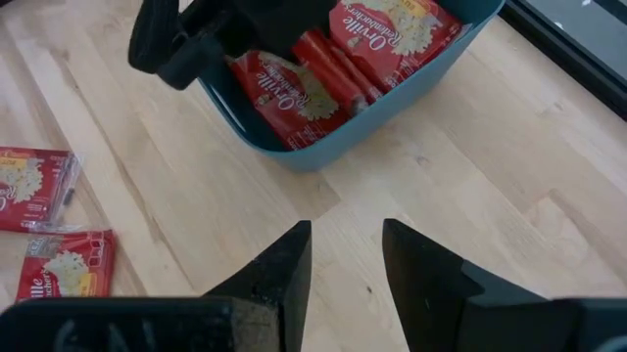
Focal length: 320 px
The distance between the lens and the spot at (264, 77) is 34.2 centimetres.
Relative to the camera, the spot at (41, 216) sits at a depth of 37.7 centimetres.
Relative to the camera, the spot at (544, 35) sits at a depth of 36.6 centimetres.
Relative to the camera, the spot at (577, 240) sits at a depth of 31.9 centimetres.
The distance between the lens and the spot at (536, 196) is 33.4 centimetres.
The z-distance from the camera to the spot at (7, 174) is 39.1 centimetres.
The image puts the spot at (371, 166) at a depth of 36.1 centimetres.
